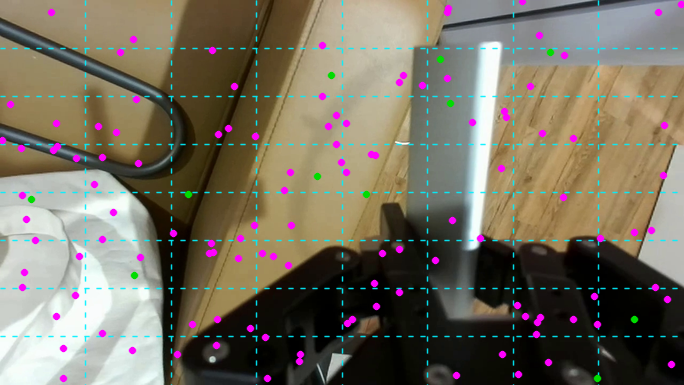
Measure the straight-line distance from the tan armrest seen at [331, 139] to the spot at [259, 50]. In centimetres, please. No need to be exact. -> 22cm
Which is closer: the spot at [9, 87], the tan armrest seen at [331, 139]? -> the tan armrest seen at [331, 139]
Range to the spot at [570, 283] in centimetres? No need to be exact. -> 10cm
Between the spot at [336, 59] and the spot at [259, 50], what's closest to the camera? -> the spot at [336, 59]
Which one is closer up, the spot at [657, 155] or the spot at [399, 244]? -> the spot at [399, 244]
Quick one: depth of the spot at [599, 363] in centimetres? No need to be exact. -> 7cm
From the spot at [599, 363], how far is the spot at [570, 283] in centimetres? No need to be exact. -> 3cm
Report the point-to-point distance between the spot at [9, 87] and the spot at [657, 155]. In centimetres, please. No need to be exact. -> 184cm
